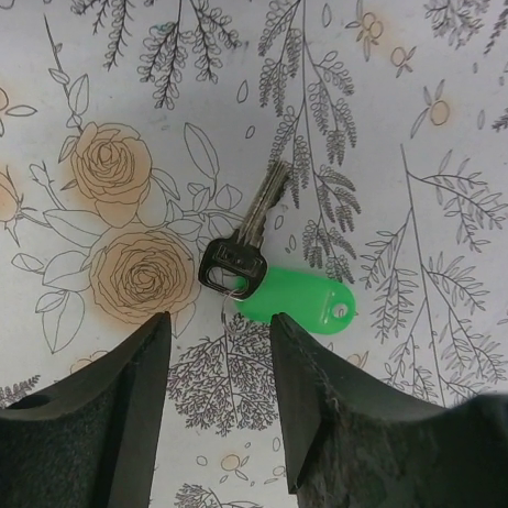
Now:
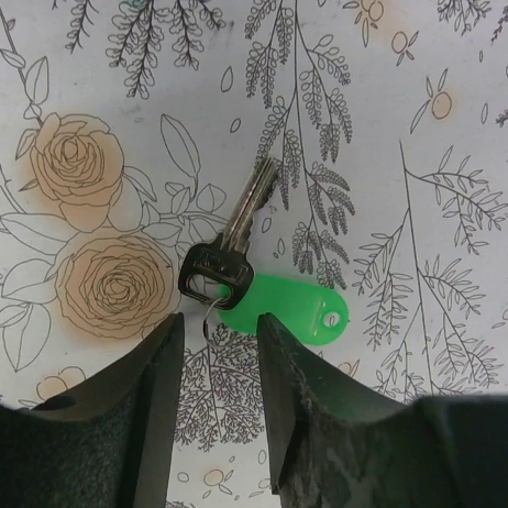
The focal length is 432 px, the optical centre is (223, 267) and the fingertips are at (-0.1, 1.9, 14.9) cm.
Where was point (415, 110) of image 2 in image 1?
[414, 117]
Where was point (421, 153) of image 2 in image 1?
[422, 156]
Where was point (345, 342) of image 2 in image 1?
[354, 334]
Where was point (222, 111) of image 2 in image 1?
[238, 119]
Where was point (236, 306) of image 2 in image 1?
[251, 296]
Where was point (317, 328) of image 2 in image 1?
[326, 318]
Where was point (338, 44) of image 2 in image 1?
[342, 59]
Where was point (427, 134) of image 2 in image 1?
[426, 139]
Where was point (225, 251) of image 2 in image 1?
[241, 245]
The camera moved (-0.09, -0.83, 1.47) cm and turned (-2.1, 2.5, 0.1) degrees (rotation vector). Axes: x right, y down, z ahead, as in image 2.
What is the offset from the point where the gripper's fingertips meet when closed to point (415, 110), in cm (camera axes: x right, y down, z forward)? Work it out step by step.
Match in image 1: (414, 117)
Lens distortion: small
With the camera's turn undone = (414, 117) rotated by (2.1, -2.5, -0.1) degrees = (394, 102)
Parallax in x = 394 - 415 = -21 px
Pixels from centre = 394 - 223 = 171 px
Depth = (focal length * move right - pixels from centre * move ahead) / parallax = (432 * (-0.09) - 171 * 1.47) / (-21) = (-38.88 - 251.37) / (-21) = -290.25 / (-21) = 13.8 cm
Right of the camera = (x - centre x) * depth / focal length = (415 - 223) * 13.8 / 432 = 6.1 cm
Down from the camera = (y - centre y) * depth / focal length = (110 - 267) * 13.8 / 432 = -5.0 cm
From the fingertips = (right, down, depth) - fingertips = (6.1, -5.0, 13.8) - (-0.1, 1.9, 14.9) = (6.2, -6.9, -1.1) cm
Would closing now pinch that exact spot? no
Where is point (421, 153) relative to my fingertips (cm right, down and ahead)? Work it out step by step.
Match in image 1: (422, 156)
Lens distortion: small
With the camera's turn undone = (422, 156) rotated by (2.1, -2.5, -0.1) degrees = (401, 141)
Parallax in x = 401 - 421 = -20 px
Pixels from centre = 401 - 223 = 178 px
Depth = (focal length * move right - pixels from centre * move ahead) / parallax = (432 * (-0.09) - 178 * 1.47) / (-20) = (-38.88 - 261.66) / (-20) = -300.54 / (-20) = 15.0 cm
Right of the camera = (x - centre x) * depth / focal length = (421 - 223) * 15.0 / 432 = 6.9 cm
Down from the camera = (y - centre y) * depth / focal length = (153 - 267) * 15.0 / 432 = -4.0 cm
From the fingertips = (right, down, depth) - fingertips = (6.9, -4.0, 15.0) - (-0.1, 1.9, 14.9) = (7.0, -5.9, 0.1) cm
Would closing now pinch that exact spot? no
